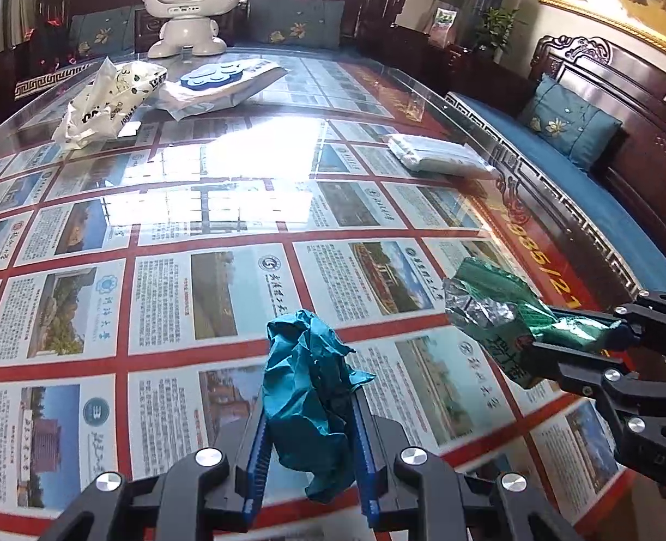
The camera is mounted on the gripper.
Question: How far does the camera sit from the surface at 319,48?
1. 0.714 metres
2. 3.417 metres
3. 1.562 metres
4. 7.474 metres
Answer: 3. 1.562 metres

Question: What's the distance from my viewpoint to the surface at 162,273?
1. 0.113 metres
2. 0.302 metres
3. 0.184 metres
4. 0.494 metres
Answer: 3. 0.184 metres

Question: camera to the surface at 426,335 distance pls
1. 0.193 metres
2. 0.093 metres
3. 0.044 metres
Answer: 1. 0.193 metres

Question: Estimate how far from the lens the surface at 323,510 is.
1. 0.066 metres
2. 0.114 metres
Answer: 2. 0.114 metres

Question: depth from camera for the surface at 320,479
1. 0.101 metres
2. 0.195 metres
Answer: 1. 0.101 metres

